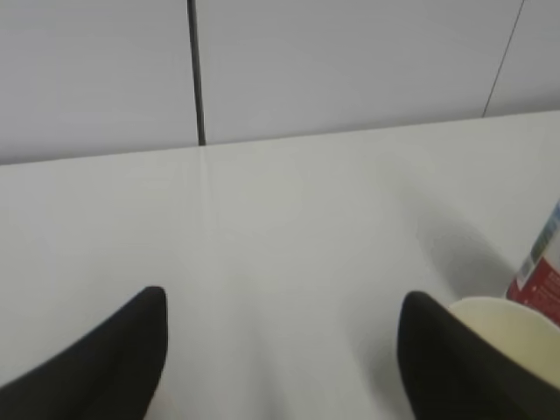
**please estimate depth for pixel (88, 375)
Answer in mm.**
The camera is 76 mm from pixel (88, 375).

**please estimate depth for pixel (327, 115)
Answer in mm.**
The camera is 538 mm from pixel (327, 115).

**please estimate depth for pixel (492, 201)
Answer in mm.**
The camera is 429 mm from pixel (492, 201).

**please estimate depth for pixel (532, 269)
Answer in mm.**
The camera is 259 mm from pixel (532, 269).

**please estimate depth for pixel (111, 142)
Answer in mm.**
The camera is 488 mm from pixel (111, 142).

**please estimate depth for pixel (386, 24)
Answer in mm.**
The camera is 484 mm from pixel (386, 24).

